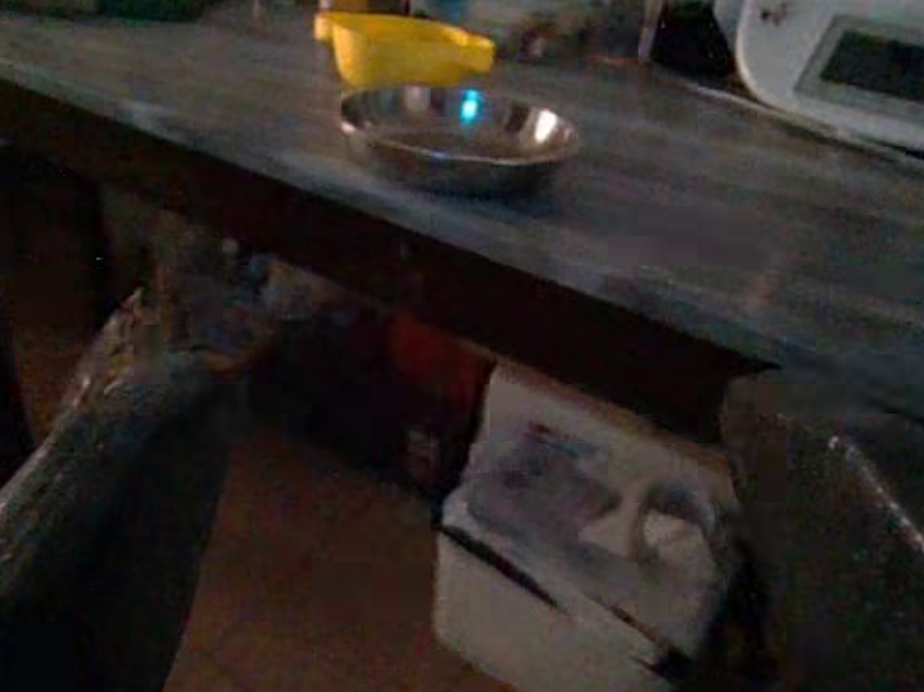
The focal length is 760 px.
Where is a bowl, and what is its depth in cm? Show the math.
Location: (474, 141)
Edge pixels: (348, 136), (578, 146)
Size in pixels = √((578 − 348)² + (146 − 136)²) = 230 px
Real size ≈ 13.8 cm
Distance from the camera = focal length × real size ÷ size in pixels = 760 × 13.8 ÷ 230 = 45.6 cm
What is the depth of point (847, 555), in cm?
7.3
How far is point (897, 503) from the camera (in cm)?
6.7
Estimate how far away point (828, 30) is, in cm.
64.9
